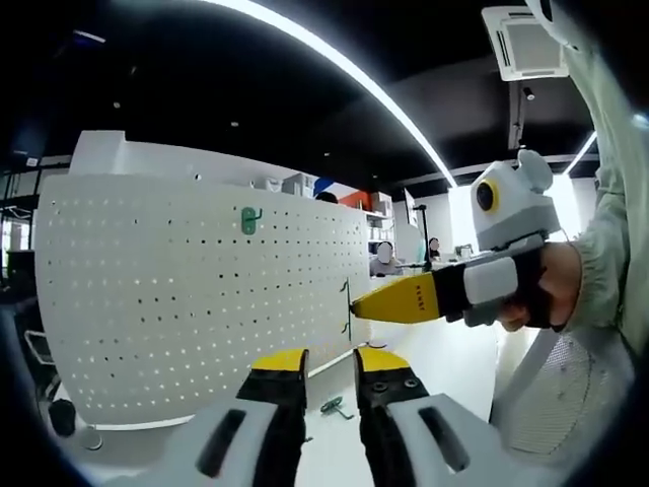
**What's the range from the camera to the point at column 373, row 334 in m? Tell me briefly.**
It's 0.62 m away.

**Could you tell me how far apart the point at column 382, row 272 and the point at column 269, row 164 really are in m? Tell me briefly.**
Straight line: 2.39 m.

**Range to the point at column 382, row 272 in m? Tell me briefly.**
It's roughly 2.45 m from the lens.

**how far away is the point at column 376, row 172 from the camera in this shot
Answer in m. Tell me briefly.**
Somewhere near 4.40 m.

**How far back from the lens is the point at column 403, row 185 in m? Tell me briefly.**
Depth: 5.11 m.

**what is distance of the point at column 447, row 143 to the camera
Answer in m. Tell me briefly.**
Close to 3.22 m.

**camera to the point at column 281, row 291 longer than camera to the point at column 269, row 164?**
No.

